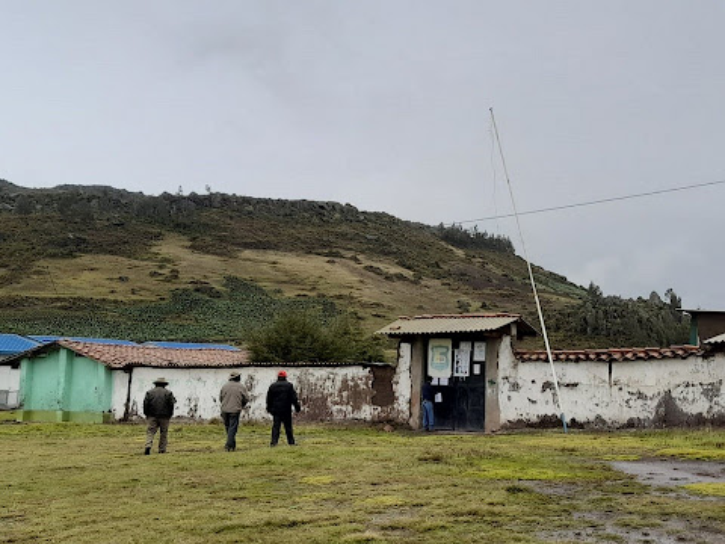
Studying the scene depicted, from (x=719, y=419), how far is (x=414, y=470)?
1108 cm

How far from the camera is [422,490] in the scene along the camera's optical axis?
11.6 m

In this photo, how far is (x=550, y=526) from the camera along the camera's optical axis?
29.0ft

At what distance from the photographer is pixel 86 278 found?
77000 millimetres

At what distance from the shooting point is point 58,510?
1137cm

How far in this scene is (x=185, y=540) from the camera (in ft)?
28.9

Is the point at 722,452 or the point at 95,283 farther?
the point at 95,283

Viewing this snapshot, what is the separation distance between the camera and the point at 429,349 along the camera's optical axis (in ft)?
83.6

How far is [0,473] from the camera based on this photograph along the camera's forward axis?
1603 centimetres

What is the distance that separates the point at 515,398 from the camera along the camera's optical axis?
2414 cm

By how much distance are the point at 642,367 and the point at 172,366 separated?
16.0 meters

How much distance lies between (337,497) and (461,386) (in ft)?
46.2

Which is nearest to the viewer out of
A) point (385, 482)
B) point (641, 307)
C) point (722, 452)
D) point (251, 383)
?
point (385, 482)

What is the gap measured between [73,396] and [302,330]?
9.74m

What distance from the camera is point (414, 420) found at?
83.3ft

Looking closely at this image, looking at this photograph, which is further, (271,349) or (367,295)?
(367,295)

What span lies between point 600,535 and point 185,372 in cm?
2308

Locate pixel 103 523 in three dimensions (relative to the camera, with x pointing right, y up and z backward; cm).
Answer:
(-302, -293, -1006)

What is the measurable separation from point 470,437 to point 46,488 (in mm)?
11242

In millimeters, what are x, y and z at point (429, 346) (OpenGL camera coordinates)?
(1985, -2210, -25484)

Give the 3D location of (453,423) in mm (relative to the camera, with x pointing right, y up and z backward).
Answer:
(2651, -4406, -25031)

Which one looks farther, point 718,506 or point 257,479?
point 257,479

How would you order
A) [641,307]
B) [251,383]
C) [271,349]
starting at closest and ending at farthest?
[251,383] → [271,349] → [641,307]
